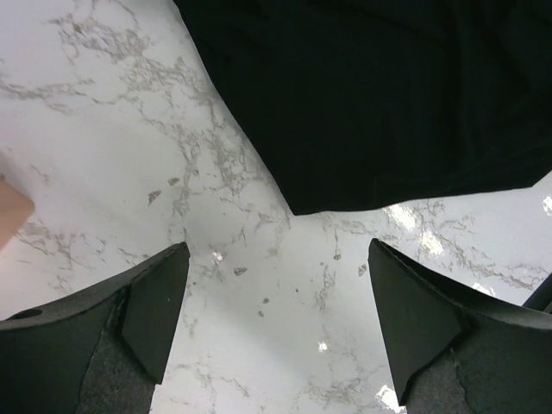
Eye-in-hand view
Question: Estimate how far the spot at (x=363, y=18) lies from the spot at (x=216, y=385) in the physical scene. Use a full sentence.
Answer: The vector from the spot at (x=216, y=385) to the spot at (x=363, y=18) has a length of 32.3 centimetres.

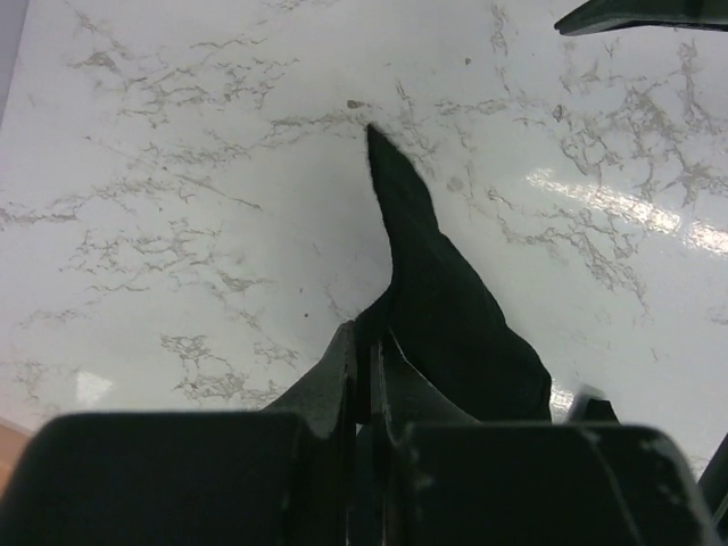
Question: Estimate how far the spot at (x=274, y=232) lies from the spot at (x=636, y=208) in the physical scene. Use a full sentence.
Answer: The vector from the spot at (x=636, y=208) to the spot at (x=274, y=232) has a length of 29.7 centimetres.

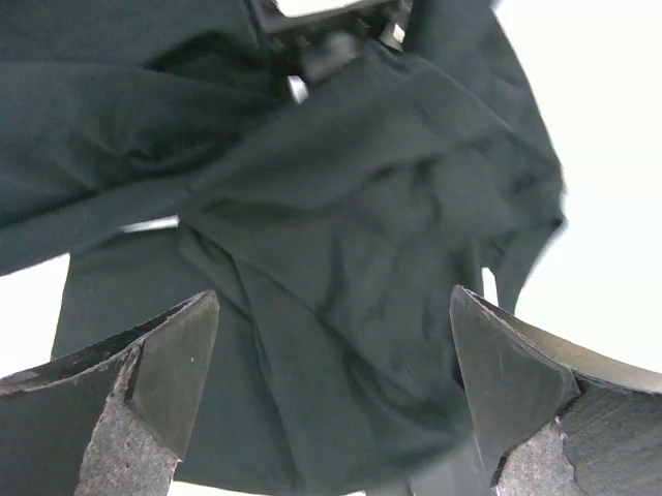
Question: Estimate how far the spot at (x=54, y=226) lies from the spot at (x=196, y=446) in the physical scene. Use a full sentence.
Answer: The vector from the spot at (x=196, y=446) to the spot at (x=54, y=226) has a length of 19.9 centimetres.

